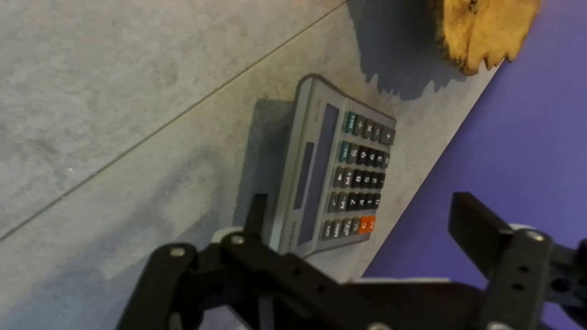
Can you see whether the spot at (324, 172) or the spot at (439, 59) is farther from the camera?
=> the spot at (439, 59)
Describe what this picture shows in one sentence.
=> A grey calculator stands on a grey tiled surface near a black robotic gripper, with a yellowish-brown object and a purple-blue area off to the side.
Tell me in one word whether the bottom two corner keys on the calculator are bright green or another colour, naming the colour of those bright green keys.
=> Orange
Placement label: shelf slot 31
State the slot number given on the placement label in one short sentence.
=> The label gives shelf slot 31.
How far do you reckon the calculator at pixel (332, 176) is from the spot at (439, 59)?
=> 219 millimeters
From this vantage point, how far off is the spot at (528, 121)?
=> 418 millimeters
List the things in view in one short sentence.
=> There is a calculator, a black gripper, a yellowish-brown object with a ragged edge, a grey tiled surface and a purple-blue area.
Of the two, the spot at (332, 287) and the calculator at pixel (332, 176), which is closest to the camera?
=> the spot at (332, 287)
